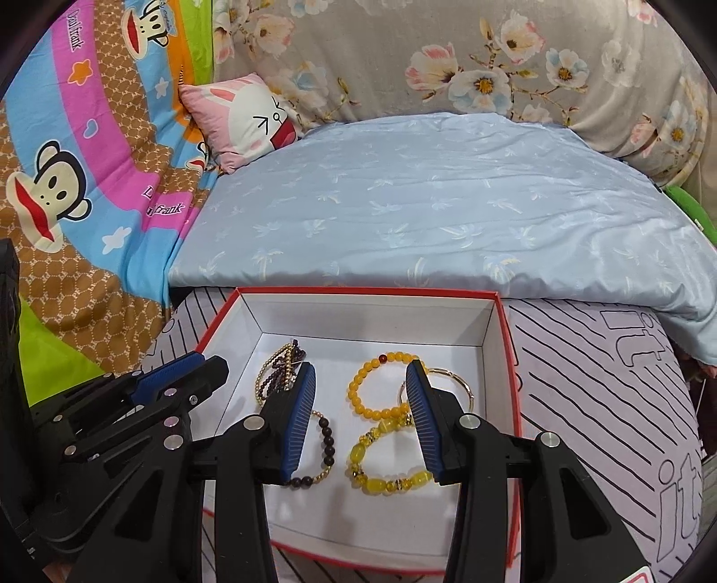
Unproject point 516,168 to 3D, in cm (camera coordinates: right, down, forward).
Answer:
(31.9, -27.3, 45.6)

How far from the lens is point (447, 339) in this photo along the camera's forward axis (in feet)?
0.77

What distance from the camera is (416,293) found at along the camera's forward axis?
0.21 metres

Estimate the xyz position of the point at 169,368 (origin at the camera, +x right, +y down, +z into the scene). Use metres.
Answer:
(-0.114, 0.040, 0.135)

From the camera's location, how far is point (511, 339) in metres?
0.23

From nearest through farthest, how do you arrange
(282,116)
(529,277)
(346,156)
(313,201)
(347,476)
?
(347,476) < (529,277) < (313,201) < (346,156) < (282,116)

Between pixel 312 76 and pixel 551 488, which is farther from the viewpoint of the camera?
pixel 312 76

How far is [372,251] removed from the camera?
11.85 inches

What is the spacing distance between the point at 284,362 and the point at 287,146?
799 mm

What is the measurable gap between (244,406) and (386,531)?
16.2cm

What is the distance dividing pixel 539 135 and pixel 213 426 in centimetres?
102.7

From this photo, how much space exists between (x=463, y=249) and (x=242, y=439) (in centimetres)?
27.4

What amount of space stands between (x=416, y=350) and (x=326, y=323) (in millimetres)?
84

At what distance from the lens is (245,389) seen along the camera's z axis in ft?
0.78

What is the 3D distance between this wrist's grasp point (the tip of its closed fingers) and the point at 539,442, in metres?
0.09

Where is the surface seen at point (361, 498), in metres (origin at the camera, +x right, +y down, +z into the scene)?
(0.001, 0.135, 0.157)

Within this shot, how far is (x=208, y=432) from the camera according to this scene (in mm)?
197

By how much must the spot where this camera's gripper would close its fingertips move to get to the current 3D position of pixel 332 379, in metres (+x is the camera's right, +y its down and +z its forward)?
(-0.025, 0.031, 0.105)

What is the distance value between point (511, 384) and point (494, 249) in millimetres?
174

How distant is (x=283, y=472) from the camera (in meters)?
0.06

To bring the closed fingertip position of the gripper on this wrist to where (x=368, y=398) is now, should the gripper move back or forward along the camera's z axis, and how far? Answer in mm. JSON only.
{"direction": "forward", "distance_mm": 87}

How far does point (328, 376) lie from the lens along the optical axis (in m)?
0.24

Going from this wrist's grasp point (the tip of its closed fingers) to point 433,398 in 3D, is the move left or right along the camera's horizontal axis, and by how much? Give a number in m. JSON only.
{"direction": "right", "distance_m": 0.025}

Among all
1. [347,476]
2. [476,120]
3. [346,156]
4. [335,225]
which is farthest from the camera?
[476,120]

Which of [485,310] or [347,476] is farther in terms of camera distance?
[485,310]

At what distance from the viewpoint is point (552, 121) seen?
2.135 feet

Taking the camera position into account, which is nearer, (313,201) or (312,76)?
(313,201)
